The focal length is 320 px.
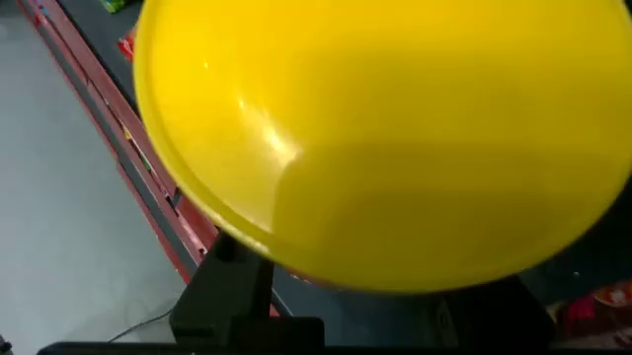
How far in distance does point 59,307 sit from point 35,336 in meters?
0.10

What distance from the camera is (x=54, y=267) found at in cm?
113.8

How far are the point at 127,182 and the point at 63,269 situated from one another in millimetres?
374

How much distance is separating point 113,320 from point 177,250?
0.997 feet

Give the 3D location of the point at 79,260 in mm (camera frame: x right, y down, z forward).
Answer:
(-864, 283, 1162)

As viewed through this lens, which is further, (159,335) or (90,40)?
(159,335)

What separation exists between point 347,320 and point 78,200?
4.329ft

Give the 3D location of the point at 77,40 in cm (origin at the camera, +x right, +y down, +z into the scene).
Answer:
(-44.0, -26.1, 58.2)

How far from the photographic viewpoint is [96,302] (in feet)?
3.68

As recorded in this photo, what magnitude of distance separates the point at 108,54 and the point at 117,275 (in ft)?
2.97

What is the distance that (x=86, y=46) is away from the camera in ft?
1.87

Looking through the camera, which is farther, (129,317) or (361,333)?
(129,317)

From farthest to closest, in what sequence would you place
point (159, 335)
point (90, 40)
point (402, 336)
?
point (159, 335) → point (90, 40) → point (402, 336)

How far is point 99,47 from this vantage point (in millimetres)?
566

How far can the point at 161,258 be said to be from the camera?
120.8cm

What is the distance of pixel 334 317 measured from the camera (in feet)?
1.15

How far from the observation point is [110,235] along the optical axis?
1.23 m

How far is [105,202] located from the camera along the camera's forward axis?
1270mm

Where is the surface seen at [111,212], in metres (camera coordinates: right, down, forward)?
(-0.814, 0.118, 1.262)

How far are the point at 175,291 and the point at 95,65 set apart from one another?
0.86 m

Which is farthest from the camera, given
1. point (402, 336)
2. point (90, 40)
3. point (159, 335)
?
point (159, 335)

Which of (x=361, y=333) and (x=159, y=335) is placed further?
(x=159, y=335)

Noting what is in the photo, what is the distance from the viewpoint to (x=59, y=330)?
1.07m
